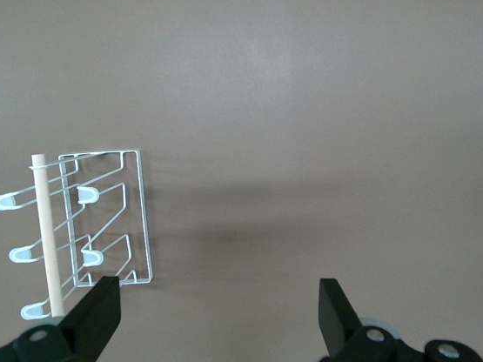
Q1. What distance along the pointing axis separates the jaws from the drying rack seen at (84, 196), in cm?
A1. Around 24.3 centimetres

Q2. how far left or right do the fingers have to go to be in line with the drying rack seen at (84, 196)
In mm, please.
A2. Left: 182 millimetres

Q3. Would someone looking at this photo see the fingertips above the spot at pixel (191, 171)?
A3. No

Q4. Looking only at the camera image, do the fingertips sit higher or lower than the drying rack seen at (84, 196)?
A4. Lower

